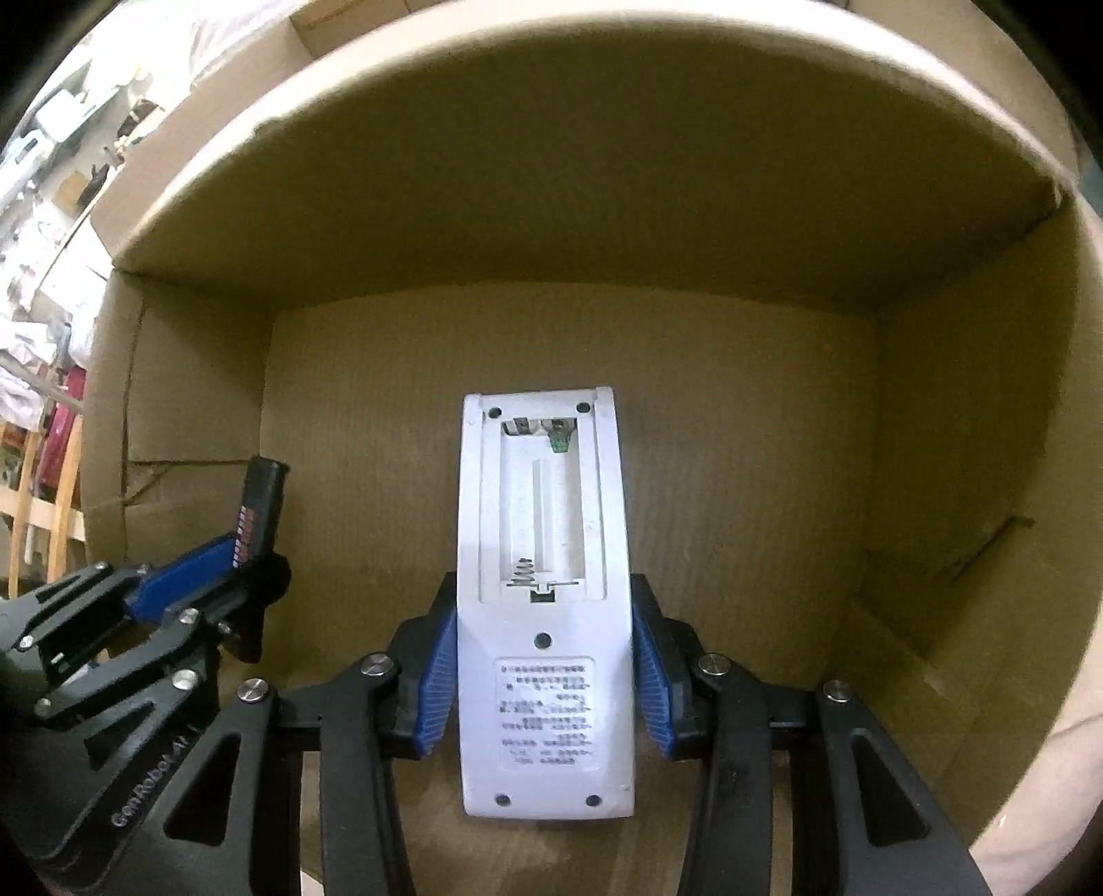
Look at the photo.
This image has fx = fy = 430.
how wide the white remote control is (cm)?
4.4 centimetres
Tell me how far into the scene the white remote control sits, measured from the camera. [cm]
11.2 centimetres
